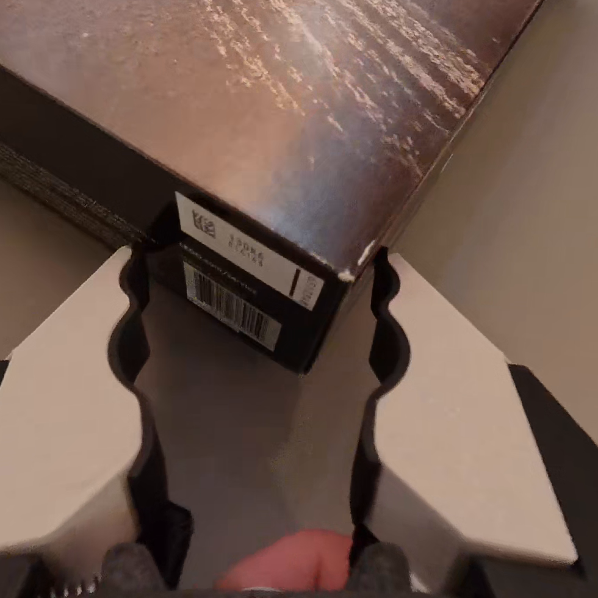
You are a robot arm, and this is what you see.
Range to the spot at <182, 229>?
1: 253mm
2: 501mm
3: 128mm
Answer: 3
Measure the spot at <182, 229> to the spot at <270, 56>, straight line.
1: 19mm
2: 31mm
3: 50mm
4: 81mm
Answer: 3
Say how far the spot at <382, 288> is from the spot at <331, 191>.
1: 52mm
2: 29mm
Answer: 2
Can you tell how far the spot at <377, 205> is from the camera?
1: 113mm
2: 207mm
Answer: 1
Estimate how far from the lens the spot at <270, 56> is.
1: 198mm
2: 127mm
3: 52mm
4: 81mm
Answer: 2
